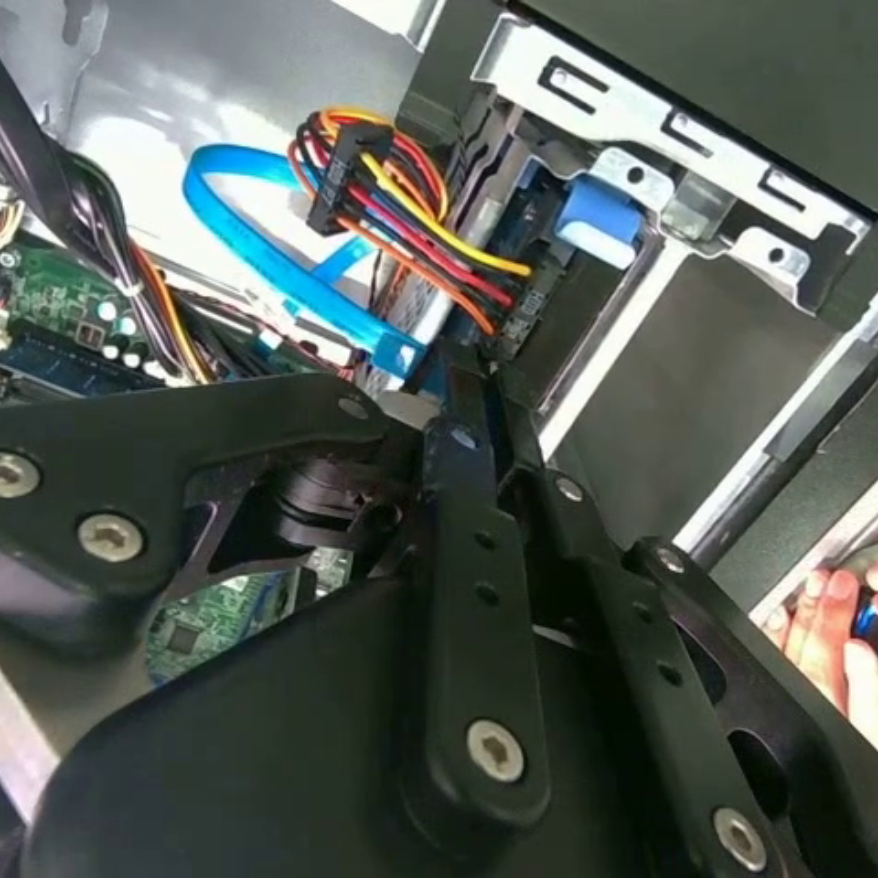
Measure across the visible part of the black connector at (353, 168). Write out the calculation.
Actual size ≈ 2.5 cm
Edges: (327, 235), (372, 123)
Apparent size = √((372 - 327)² + (235 - 123)²) = 121 px
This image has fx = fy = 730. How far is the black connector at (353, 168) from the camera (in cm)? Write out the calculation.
Depth = focal length · actual size / apparent size = 730 · 2.5 / 121 = 15.1 cm
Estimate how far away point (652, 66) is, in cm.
12.1
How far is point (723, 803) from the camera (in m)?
0.067
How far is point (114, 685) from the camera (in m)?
0.067
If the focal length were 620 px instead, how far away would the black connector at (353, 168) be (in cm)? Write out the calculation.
Depth = focal length · actual size / apparent size = 620 · 2.5 / 121 = 12.8 cm
